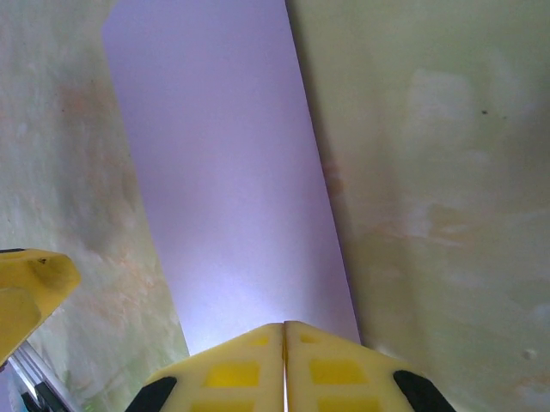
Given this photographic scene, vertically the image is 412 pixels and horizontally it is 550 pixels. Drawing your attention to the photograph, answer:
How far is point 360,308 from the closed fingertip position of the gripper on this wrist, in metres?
0.02

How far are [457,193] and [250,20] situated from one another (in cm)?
7.3

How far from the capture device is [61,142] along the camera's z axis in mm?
205

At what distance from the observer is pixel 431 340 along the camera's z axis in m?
0.08

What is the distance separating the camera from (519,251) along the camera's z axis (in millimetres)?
67

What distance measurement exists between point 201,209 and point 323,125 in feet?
0.21

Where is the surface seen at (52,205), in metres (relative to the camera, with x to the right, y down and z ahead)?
(-0.165, -0.001, 0.243)

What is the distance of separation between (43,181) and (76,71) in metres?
0.11

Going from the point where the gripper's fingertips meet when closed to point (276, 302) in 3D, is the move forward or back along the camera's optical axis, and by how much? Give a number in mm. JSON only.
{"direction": "forward", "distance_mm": 22}

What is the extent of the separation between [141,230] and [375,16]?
0.455ft

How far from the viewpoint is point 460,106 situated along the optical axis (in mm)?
68

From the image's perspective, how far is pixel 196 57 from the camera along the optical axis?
0.11m

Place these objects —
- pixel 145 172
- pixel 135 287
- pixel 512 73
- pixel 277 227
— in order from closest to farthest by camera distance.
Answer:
1. pixel 512 73
2. pixel 277 227
3. pixel 145 172
4. pixel 135 287

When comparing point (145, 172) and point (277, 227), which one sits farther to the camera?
point (145, 172)

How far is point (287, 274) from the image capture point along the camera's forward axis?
108 millimetres

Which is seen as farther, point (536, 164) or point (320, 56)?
point (320, 56)

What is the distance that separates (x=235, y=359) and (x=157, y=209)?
97 mm

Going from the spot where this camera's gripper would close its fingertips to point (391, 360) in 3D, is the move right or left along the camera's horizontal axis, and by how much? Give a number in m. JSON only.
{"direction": "right", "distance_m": 0.021}

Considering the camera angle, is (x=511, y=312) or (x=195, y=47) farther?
(x=195, y=47)

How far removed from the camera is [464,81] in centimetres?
6.7

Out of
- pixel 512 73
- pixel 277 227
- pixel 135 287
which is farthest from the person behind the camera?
pixel 135 287

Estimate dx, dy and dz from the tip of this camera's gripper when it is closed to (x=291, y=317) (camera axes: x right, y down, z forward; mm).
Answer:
(3, 1, 19)

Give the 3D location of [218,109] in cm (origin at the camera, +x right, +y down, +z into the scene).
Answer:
(-2.0, -3.3, 11.2)

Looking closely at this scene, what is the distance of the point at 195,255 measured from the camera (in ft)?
0.46

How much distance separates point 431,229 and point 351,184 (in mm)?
22

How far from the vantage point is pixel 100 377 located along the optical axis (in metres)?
0.27

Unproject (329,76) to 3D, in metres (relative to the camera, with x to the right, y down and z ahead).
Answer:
(0.013, -0.033, 0.084)
